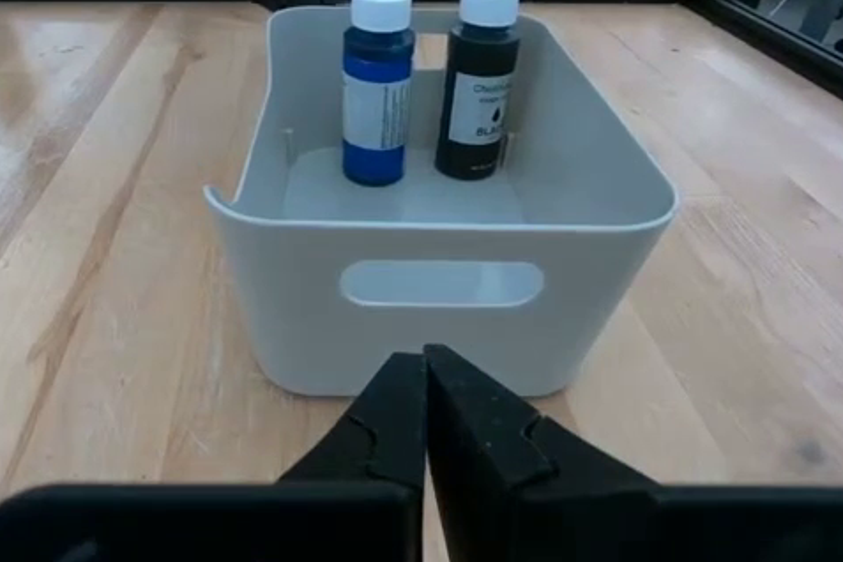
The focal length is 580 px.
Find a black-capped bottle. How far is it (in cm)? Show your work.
Pixel: (483, 43)
Opposite edges: (448, 60), (515, 68)
Size in pixels = √((515 - 448)² + (68 - 60)²) = 67 px
Physical size ≈ 3.3 cm
Depth = focal length × physical size / size in pixels = 580 × 3.3 / 67 = 28.6 cm
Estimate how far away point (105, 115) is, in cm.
37.4
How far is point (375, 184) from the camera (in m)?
0.31
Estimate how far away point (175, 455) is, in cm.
18.8
